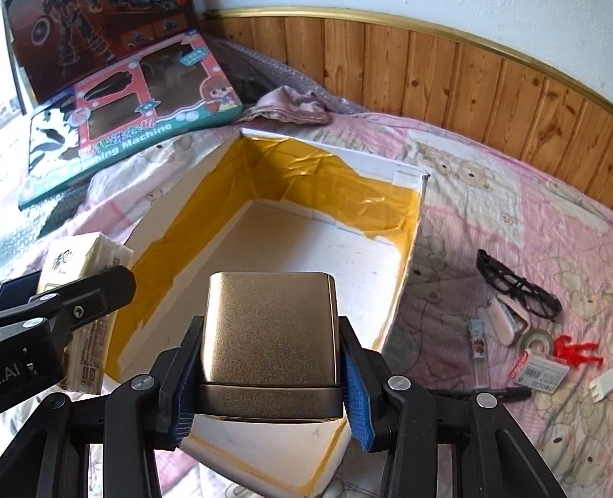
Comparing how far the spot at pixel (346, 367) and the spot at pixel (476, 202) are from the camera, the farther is the spot at pixel (476, 202).
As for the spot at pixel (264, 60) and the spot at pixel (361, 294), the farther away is the spot at pixel (264, 60).
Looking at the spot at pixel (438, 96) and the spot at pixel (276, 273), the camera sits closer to the spot at pixel (276, 273).
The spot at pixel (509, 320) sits 292 millimetres from the camera.
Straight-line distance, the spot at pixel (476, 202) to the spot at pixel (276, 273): 455 millimetres.
